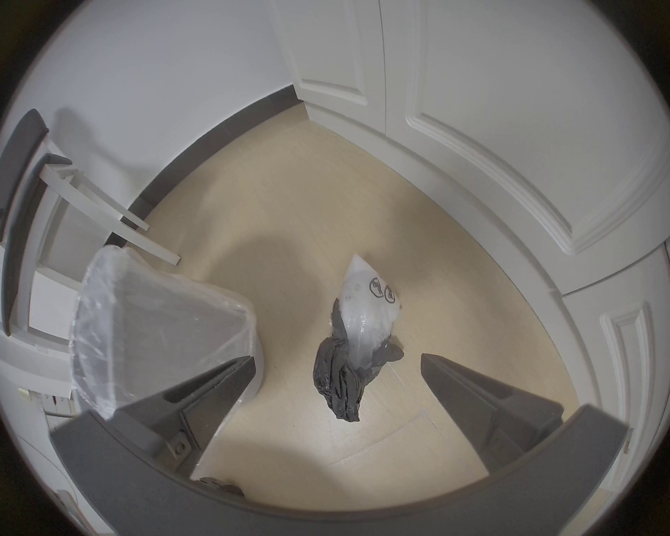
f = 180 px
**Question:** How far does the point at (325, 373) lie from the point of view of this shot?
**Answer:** The camera is 16.9 cm from the point at (325, 373).

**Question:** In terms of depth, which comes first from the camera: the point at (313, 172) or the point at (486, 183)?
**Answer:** Going with the point at (486, 183).

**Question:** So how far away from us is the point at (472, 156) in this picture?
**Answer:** Its depth is about 17.5 cm.

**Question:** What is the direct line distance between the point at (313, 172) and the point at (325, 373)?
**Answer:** My estimate is 42.2 cm.

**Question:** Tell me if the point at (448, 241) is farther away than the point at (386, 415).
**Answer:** Yes.

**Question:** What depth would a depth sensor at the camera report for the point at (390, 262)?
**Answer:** 29.6 cm from the camera.

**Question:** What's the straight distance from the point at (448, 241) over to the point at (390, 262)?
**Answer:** They're about 11.9 cm apart.

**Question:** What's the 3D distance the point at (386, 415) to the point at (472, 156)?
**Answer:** They're about 37.7 cm apart.

